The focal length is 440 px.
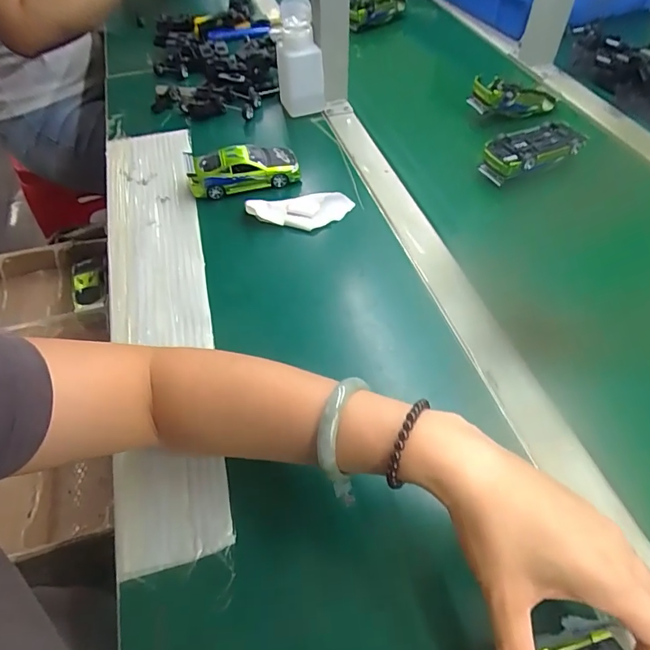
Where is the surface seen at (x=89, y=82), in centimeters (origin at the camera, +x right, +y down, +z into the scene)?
(-55.5, -57.2, 104.5)

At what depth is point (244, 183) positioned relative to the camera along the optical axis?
0.518 m

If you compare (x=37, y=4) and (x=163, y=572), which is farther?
(x=37, y=4)

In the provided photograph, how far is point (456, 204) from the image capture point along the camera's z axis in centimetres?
62.0

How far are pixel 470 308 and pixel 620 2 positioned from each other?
0.691 metres

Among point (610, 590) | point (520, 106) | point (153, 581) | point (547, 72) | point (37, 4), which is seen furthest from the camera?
point (37, 4)

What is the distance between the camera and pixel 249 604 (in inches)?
11.25

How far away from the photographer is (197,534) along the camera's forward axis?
0.995 feet

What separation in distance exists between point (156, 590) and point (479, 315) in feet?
1.344

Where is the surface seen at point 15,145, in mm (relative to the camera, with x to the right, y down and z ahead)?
(-704, -408, 1006)

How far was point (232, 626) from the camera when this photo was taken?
0.278 m

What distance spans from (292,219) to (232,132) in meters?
0.227

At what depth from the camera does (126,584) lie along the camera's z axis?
0.290m

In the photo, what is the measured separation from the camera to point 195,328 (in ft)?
1.361

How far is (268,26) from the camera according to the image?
2.587 feet

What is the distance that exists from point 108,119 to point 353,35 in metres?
0.450

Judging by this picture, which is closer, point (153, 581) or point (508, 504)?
point (508, 504)

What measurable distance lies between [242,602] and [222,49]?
77.4 centimetres

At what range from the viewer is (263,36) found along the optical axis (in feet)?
2.443

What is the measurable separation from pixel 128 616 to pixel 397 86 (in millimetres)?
1045

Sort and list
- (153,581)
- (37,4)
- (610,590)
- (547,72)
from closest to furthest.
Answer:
(610,590)
(153,581)
(547,72)
(37,4)

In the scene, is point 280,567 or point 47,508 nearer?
point 280,567

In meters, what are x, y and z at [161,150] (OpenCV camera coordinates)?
(-0.230, -0.245, 0.621)
